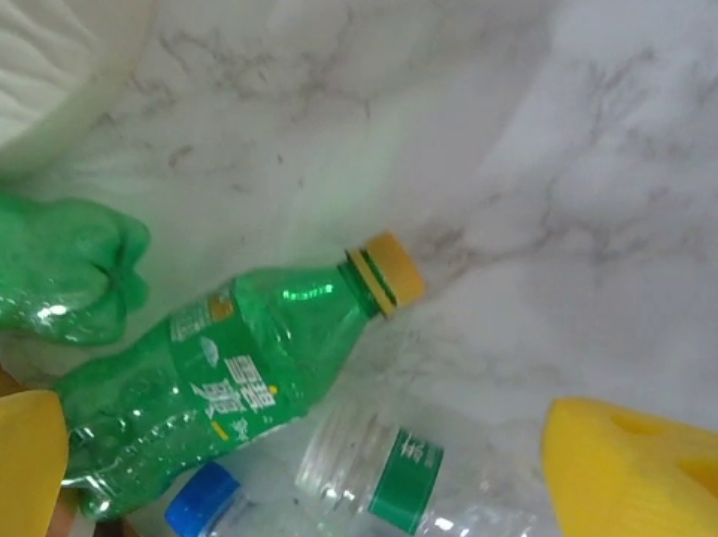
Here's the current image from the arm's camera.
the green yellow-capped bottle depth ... 211 mm.
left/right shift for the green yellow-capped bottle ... 28 mm left.
